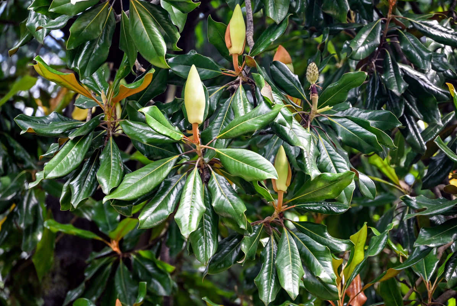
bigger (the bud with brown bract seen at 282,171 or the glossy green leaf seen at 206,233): glossy green leaf
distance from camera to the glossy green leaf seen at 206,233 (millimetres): 1074
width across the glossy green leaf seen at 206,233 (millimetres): 48
